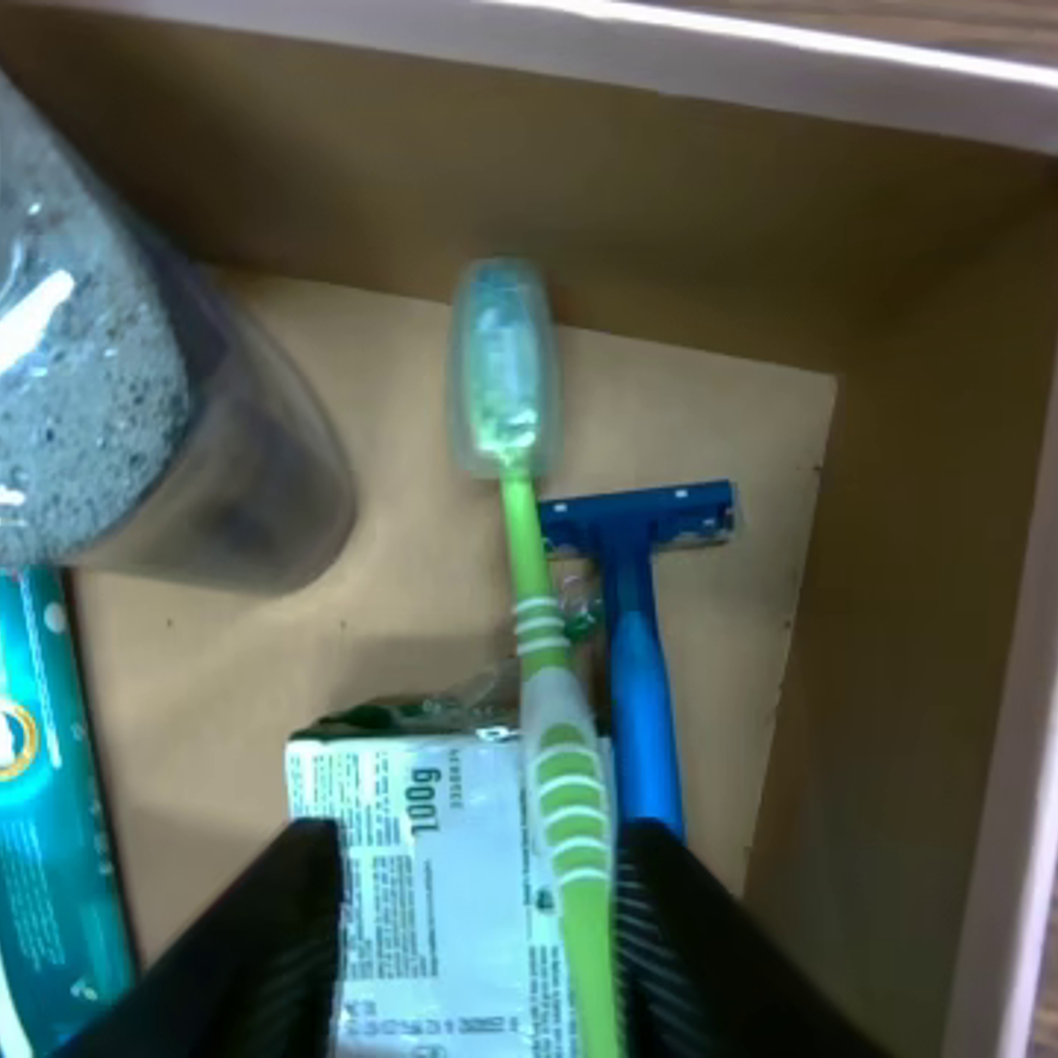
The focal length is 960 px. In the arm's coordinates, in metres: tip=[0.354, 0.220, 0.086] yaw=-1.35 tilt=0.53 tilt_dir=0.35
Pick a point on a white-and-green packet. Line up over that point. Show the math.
White-and-green packet: at (427, 886)
Where the gripper would land: (491, 774)
Offset right in the image: about -0.010 m
Offset up in the image: about -0.019 m
Image right, in the arm's axes = (cos(yaw), sin(yaw)) = (cos(-1.35), sin(-1.35)) = (0.219, -0.976)
Image up, in the arm's axes = (-sin(yaw), cos(yaw)) = (0.976, 0.219)
Move = offset right * image right + offset up * image up = -0.010 * (0.219, -0.976) + (-0.019) * (0.976, 0.219) = (-0.021, 0.006) m
Target = tip + move = (0.354, 0.220) + (-0.021, 0.006) = (0.333, 0.226) m
Distance to move = sqrt((-0.021)^2 + 0.006^2) = 0.022 m
Lined up before the move (within 0.02 m)? 0.022 >= 0.02, so no
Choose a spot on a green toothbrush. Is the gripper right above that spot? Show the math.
Green toothbrush: at (530, 589)
Where the gripper would land: (491, 774)
Offset right in the image: about 0.007 m
Offset up in the image: about 0.030 m
Image right, in the arm's axes = (cos(yaw), sin(yaw)) = (cos(-1.35), sin(-1.35)) = (0.219, -0.976)
Image up, in the arm's axes = (-sin(yaw), cos(yaw)) = (0.976, 0.219)
Move = offset right * image right + offset up * image up = 0.007 * (0.219, -0.976) + 0.030 * (0.976, 0.219) = (0.031, 0.000) m
Target = tip + move = (0.354, 0.220) + (0.031, 0.000) = (0.385, 0.220) m
Distance to move = sqrt(0.031^2 + 0.000^2) = 0.031 m
Lined up (within 0.02 m)? 0.031 >= 0.02, so no
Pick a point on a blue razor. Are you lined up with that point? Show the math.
Blue razor: at (642, 633)
Where the gripper would land: (491, 774)
Offset right in the image: about 0.027 m
Offset up in the image: about 0.023 m
Image right, in the arm's axes = (cos(yaw), sin(yaw)) = (cos(-1.35), sin(-1.35)) = (0.219, -0.976)
Image up, in the arm's axes = (-sin(yaw), cos(yaw)) = (0.976, 0.219)
Move = offset right * image right + offset up * image up = 0.027 * (0.219, -0.976) + 0.023 * (0.976, 0.219) = (0.028, -0.021) m
Target = tip + move = (0.354, 0.220) + (0.028, -0.021) = (0.382, 0.199) m
Distance to move = sqrt(0.028^2 + (-0.021)^2) = 0.035 m
Lined up (within 0.02 m)? 0.035 >= 0.02, so no
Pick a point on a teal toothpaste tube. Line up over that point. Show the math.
Teal toothpaste tube: at (30, 765)
Where the gripper would land: (491, 774)
Offset right in the image: about -0.088 m
Offset up in the image: about -0.003 m
Image right, in the arm's axes = (cos(yaw), sin(yaw)) = (cos(-1.35), sin(-1.35)) = (0.219, -0.976)
Image up, in the arm's axes = (-sin(yaw), cos(yaw)) = (0.976, 0.219)
Move = offset right * image right + offset up * image up = -0.088 * (0.219, -0.976) + (-0.003) * (0.976, 0.219) = (-0.022, 0.085) m
Target = tip + move = (0.354, 0.220) + (-0.022, 0.085) = (0.332, 0.305) m
Distance to move = sqrt((-0.022)^2 + 0.085^2) = 0.088 m
Lined up before the move (within 0.02 m)? 0.088 >= 0.02, so no
